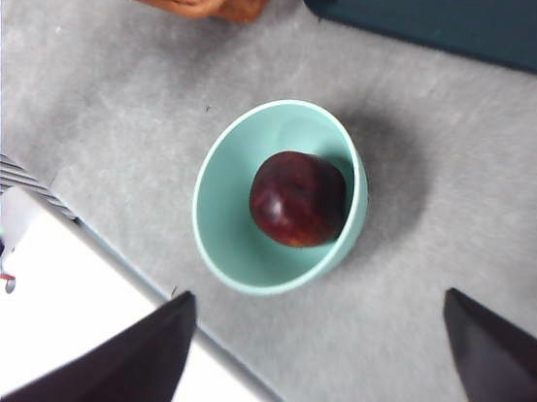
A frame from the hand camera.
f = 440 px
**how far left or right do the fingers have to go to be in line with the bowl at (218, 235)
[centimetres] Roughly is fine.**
Best guess: 7 centimetres left.

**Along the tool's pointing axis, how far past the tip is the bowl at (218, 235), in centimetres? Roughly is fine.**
Estimated 16 centimetres.

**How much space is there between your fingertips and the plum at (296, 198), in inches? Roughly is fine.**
My estimate: 5 inches.

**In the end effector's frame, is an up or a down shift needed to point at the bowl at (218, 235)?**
You'd move down.

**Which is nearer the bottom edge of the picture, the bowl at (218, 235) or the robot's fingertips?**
The robot's fingertips are closer to the bottom edge than the bowl at (218, 235).

